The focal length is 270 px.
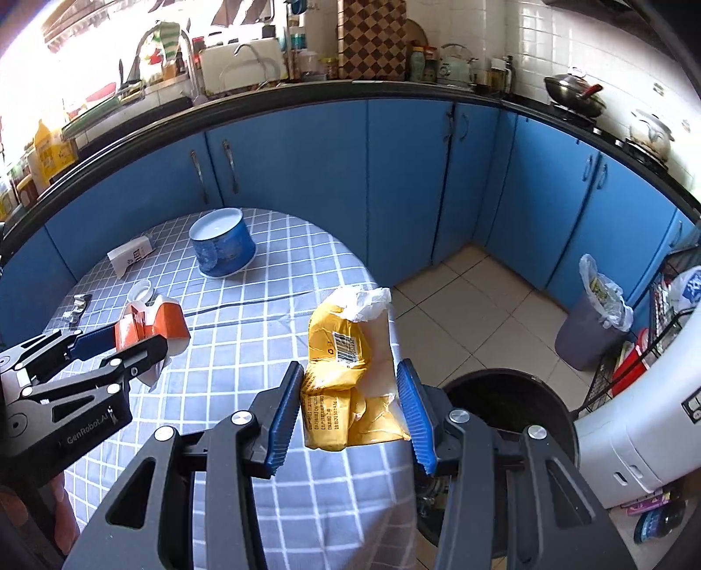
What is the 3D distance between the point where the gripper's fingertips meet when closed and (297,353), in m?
0.105

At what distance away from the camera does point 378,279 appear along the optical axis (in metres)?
0.981

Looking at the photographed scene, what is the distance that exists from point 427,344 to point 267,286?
75.0 cm

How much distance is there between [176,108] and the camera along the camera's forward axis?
0.597 meters

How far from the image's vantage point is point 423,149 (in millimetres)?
701

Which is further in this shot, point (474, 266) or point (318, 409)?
point (474, 266)

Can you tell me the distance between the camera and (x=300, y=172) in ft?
1.771

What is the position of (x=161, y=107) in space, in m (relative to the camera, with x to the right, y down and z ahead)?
(-0.630, -0.640, 0.562)

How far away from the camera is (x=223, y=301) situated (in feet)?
0.872

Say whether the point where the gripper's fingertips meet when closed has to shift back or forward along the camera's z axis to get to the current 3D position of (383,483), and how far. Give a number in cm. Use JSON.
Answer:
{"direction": "forward", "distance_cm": 2.0}

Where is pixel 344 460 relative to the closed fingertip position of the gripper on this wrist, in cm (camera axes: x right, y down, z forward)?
(-0.5, 7.5, 3.3)

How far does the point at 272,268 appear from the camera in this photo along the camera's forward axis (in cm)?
29.8

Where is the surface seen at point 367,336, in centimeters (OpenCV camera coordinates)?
(0.7, 1.6, 11.1)

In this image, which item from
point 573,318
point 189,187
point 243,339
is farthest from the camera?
point 573,318

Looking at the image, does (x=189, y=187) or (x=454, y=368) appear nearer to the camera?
(x=189, y=187)

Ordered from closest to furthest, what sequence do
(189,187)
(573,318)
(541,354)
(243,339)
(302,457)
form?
(302,457) → (243,339) → (189,187) → (573,318) → (541,354)

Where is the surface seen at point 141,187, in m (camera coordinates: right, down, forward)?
(-0.375, -0.199, 0.346)

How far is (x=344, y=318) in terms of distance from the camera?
107mm

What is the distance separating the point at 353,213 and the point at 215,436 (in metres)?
0.701

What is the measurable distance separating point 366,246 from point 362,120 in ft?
1.267

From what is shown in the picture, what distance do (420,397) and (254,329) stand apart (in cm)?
19.1

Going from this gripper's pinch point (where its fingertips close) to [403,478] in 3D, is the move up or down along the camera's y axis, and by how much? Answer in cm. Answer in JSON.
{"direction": "down", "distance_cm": 8.8}

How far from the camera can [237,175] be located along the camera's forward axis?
0.458m

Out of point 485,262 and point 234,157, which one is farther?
point 485,262

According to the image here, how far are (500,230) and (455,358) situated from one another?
0.666m

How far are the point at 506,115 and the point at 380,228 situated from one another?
751 millimetres

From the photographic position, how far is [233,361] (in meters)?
0.217
